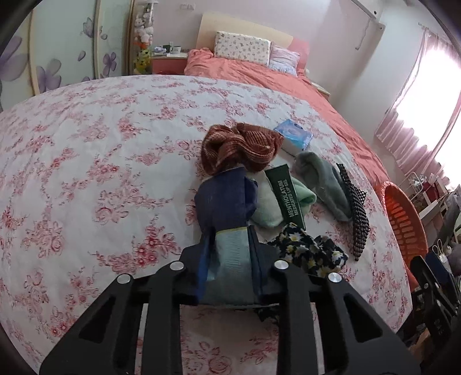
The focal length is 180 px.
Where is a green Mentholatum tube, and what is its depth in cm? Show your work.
Pixel: (285, 199)
Edge pixels: (277, 202), (297, 196)
Span in pixels = √((297 - 277)² + (202 - 196)²) = 21 px
True span ≈ 2.0 cm
Distance from the camera = focal length · true span / span in pixels = 180 · 2.0 / 21 = 17.1 cm
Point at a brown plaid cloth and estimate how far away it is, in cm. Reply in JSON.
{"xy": [242, 147], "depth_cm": 14.8}
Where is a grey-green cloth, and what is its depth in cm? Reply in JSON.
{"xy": [320, 179], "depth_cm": 18.5}
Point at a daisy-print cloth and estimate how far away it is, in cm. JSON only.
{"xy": [311, 254], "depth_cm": 10.5}
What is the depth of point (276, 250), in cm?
9.1
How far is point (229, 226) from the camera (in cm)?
10.8
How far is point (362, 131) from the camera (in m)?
2.198
